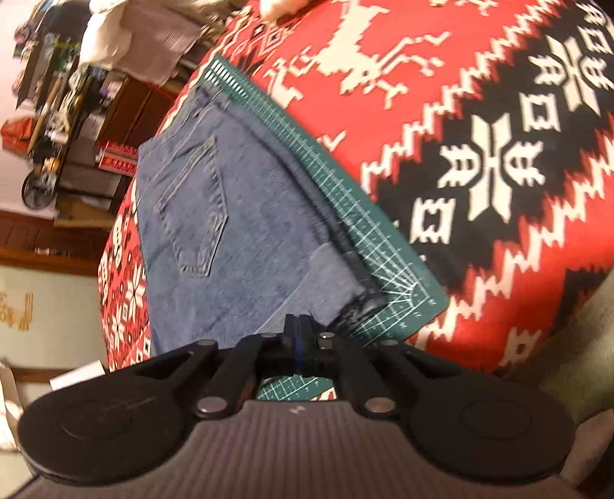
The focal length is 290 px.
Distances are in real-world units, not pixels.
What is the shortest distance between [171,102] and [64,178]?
1230 mm

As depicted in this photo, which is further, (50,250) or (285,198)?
(50,250)

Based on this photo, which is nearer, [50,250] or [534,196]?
[534,196]

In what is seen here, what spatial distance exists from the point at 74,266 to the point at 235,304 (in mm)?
1836

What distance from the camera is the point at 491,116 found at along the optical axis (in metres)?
0.12

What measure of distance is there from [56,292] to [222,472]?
1.95 metres

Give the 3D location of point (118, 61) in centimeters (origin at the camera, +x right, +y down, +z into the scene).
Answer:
(-63.5, -64.7, 65.6)

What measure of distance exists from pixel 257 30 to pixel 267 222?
0.29 m

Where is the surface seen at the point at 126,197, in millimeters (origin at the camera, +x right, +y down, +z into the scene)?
(-375, -110, 506)

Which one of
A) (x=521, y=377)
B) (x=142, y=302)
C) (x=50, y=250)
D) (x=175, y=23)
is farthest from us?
(x=50, y=250)

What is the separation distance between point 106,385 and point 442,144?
0.584 feet

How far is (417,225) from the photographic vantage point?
14.5 cm

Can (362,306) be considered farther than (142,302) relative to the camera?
No

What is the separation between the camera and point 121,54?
627mm

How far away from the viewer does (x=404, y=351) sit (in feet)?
0.26

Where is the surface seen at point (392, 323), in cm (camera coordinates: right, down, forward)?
(4.6, 3.9, 14.5)

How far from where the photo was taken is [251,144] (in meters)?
0.22

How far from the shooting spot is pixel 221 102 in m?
0.28

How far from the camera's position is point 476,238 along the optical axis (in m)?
0.12

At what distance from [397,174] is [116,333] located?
22.00 inches

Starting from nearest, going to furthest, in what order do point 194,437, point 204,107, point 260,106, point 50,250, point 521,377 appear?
point 194,437
point 521,377
point 260,106
point 204,107
point 50,250

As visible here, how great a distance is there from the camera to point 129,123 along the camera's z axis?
1.49 m

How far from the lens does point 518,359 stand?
0.330 ft
